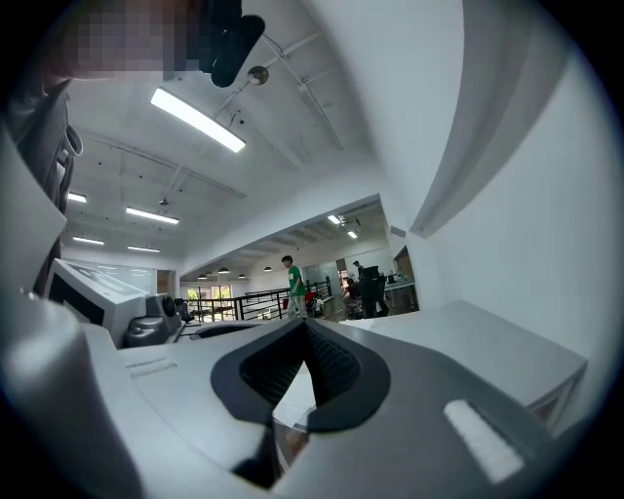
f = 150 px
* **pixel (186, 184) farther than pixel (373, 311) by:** 0.6 meters
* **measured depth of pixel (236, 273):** 5.1 meters
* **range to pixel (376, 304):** 2.1 meters
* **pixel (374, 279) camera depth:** 2.1 meters
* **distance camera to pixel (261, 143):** 2.1 meters
